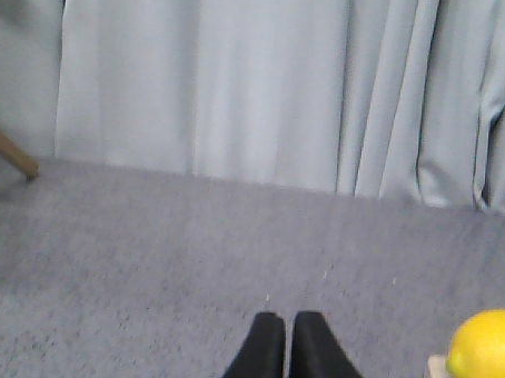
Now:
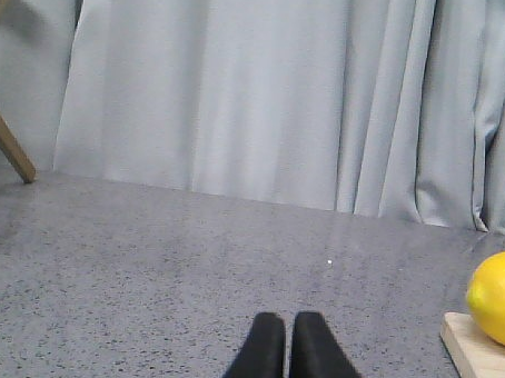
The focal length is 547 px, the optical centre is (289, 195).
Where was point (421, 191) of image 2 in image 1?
[422, 170]
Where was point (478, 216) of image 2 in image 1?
[479, 194]
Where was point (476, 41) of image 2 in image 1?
[486, 23]
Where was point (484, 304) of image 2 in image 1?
[462, 374]
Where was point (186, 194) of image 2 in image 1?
[187, 181]
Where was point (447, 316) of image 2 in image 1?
[431, 362]
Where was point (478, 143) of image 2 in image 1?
[483, 126]
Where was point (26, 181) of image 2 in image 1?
[29, 178]
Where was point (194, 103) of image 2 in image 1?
[190, 87]
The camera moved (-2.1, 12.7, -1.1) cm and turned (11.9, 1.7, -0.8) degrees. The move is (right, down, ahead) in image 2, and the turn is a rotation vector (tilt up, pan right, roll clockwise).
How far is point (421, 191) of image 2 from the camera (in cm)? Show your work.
Match in image 1: (422, 170)
Lens distortion: small
Without the rotation = (422, 170) rotated by (-11.9, -1.7, 0.8) degrees = (406, 286)
Disparity in y = 286 − 191 = 95 px
Pixels from centre = 286 − 195 = 91 px
Depth = (focal length × move down − pixels from centre × move ahead) / disparity = (547 × 12.7 − 91 × (-1.1)) / 95 = (6946.9 − (-100.1)) / 95 = 7047 / 95 = 74.2 cm
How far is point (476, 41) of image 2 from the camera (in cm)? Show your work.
Match in image 1: (486, 23)
Lens distortion: small
Without the rotation = (486, 23) rotated by (-11.9, -1.7, 0.8) degrees = (462, 145)
Disparity in y = 145 − 41 = 104 px
Pixels from centre = 145 − 195 = -50 px
Depth = (focal length × move down − pixels from centre × move ahead) / disparity = (547 × 12.7 − (-50) × (-1.1)) / 104 = (6946.9 − 55) / 104 = 6891.9 / 104 = 66.3 cm
